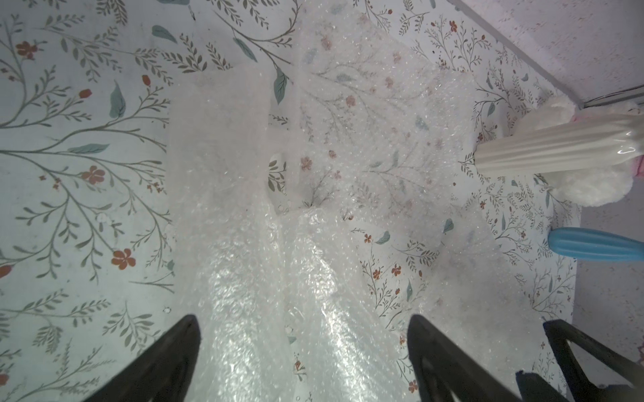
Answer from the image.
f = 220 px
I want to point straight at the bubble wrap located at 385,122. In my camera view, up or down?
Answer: up
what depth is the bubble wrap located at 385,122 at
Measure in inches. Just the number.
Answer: 12.4
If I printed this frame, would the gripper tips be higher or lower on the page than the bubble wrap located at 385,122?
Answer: lower
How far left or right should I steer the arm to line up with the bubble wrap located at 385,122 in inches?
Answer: right 4.4
